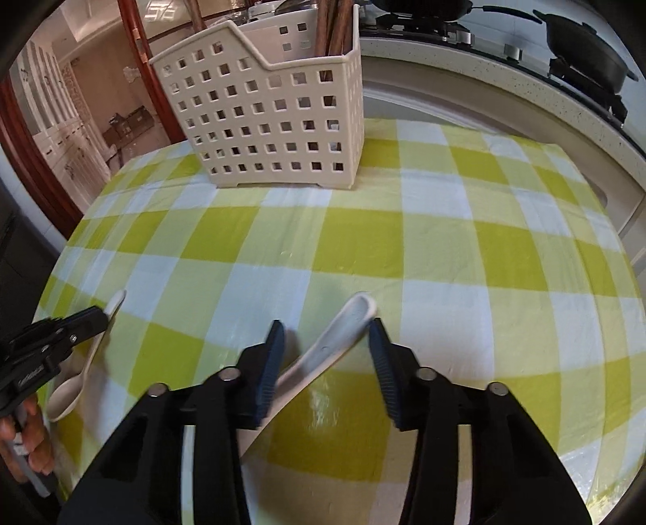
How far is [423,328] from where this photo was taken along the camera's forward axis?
4.94 inches

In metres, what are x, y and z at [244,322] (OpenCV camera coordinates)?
(-0.048, 0.033, 0.141)

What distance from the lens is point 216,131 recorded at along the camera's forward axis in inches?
6.45

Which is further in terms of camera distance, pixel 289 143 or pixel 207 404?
pixel 289 143

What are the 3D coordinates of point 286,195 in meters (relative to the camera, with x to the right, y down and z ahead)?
(-0.032, -0.059, 0.200)

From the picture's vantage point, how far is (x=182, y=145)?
1.061ft

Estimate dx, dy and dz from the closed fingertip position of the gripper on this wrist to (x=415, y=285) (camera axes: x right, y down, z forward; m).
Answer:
(0.052, -0.025, 0.011)

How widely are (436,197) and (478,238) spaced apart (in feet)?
0.158

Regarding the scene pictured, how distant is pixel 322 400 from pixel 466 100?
47.1 centimetres

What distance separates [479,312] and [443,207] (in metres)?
0.087

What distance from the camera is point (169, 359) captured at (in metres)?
0.131

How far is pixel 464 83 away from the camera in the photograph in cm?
27.7

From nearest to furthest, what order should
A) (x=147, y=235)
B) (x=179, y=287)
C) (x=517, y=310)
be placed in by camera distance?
(x=517, y=310), (x=179, y=287), (x=147, y=235)

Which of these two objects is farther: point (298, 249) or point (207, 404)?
point (298, 249)

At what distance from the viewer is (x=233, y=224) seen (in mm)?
190

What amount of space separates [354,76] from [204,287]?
184 millimetres

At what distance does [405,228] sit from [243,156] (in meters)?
0.139

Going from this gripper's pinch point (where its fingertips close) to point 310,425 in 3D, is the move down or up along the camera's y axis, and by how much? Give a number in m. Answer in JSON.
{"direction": "down", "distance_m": 0.041}

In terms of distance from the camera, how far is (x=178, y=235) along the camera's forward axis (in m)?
0.195

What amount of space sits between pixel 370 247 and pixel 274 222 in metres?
0.075

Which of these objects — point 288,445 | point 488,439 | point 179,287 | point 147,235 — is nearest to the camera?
point 488,439

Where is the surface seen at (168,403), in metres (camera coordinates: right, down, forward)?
(-0.052, 0.046, 0.062)

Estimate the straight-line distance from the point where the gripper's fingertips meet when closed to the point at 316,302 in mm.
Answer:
22

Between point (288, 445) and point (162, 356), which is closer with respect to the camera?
point (288, 445)

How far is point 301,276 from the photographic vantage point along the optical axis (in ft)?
0.506

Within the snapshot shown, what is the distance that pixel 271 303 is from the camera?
146 millimetres

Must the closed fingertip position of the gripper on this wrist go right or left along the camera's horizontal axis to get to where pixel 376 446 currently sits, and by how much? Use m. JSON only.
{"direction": "right", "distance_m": 0.024}
